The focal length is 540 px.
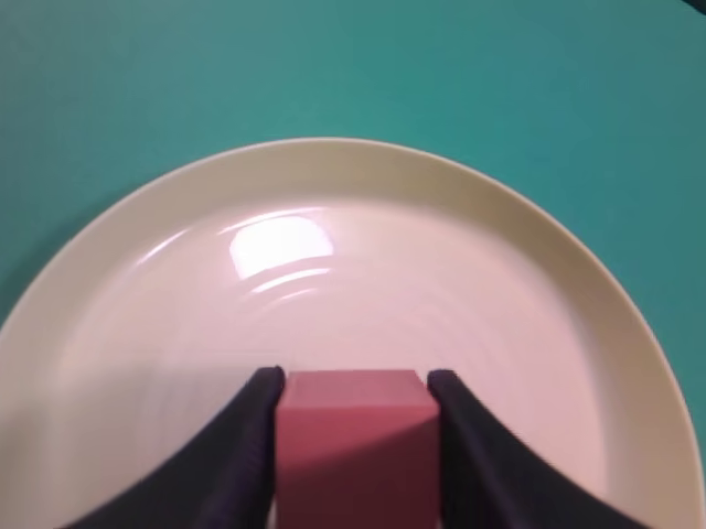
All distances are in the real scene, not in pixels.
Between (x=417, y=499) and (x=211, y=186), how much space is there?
123mm

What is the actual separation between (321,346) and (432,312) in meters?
0.039

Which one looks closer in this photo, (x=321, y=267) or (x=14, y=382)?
(x=14, y=382)

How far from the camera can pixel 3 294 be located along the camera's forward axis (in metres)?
0.172

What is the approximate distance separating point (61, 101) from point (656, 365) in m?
0.234

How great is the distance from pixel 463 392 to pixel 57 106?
197mm

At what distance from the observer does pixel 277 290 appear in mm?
177

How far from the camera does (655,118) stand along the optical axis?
25.7cm

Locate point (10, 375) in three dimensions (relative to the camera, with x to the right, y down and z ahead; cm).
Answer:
(-9.1, 3.4, 14.4)

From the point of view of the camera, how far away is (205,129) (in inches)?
8.59

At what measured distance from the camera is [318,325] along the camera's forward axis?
0.567 ft

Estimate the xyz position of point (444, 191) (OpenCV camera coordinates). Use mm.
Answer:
(32, -19, 195)

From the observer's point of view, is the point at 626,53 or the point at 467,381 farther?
the point at 626,53

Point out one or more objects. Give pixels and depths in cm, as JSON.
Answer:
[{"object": "cube block", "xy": [356, 442], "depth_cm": 9.4}]

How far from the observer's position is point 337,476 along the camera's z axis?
9.3cm

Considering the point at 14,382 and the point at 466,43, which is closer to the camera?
the point at 14,382

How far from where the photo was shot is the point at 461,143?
0.757 ft

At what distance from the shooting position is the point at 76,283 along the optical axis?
160mm
